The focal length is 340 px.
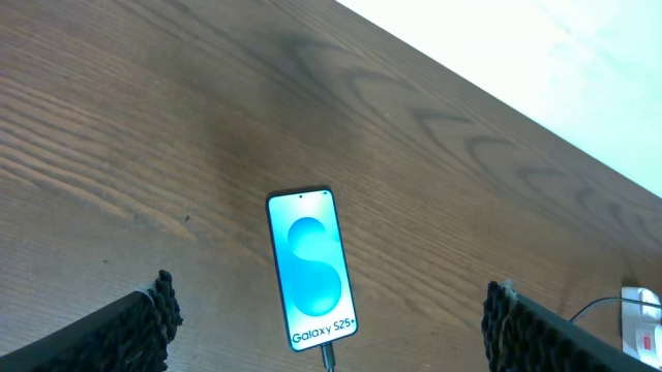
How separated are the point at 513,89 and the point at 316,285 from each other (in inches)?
16.36

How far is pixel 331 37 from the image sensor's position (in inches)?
16.97

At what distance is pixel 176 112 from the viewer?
337 mm

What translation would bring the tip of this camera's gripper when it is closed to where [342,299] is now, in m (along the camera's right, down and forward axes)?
(0.010, 0.085, 0.258)

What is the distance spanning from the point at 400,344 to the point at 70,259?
0.334m

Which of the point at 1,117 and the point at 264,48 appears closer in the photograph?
the point at 1,117

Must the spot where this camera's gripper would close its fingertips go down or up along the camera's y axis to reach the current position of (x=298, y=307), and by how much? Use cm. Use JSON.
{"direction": "down", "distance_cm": 8.7}

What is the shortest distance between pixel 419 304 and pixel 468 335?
0.081 metres

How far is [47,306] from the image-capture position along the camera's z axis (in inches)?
10.51

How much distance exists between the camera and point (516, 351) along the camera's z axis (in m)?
0.085

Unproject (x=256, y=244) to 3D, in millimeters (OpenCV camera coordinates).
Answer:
(-79, 59, 340)

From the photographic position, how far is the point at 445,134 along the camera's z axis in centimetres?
47.0

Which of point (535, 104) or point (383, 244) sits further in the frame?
point (535, 104)

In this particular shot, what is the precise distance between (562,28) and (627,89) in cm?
14.9

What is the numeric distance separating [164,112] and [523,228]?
49.5cm

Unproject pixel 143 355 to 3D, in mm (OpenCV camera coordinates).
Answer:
(-49, 44, 85)

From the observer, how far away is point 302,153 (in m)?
0.380

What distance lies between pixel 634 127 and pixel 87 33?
72.9 cm

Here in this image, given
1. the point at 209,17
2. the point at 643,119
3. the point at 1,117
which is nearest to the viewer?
the point at 1,117

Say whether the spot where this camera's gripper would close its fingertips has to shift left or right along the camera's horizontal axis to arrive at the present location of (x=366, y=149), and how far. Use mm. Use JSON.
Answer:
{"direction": "right", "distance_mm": 41}

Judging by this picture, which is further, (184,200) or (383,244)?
(383,244)

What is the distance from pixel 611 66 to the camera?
0.425 m

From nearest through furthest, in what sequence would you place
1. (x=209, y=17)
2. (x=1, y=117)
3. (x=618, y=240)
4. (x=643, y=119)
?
(x=1, y=117), (x=209, y=17), (x=643, y=119), (x=618, y=240)

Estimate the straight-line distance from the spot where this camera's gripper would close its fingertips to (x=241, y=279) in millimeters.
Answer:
255

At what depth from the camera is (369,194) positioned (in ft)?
1.321

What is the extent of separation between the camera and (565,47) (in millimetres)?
418

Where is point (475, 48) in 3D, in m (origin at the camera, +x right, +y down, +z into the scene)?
(0.193, -0.189, 0.456)
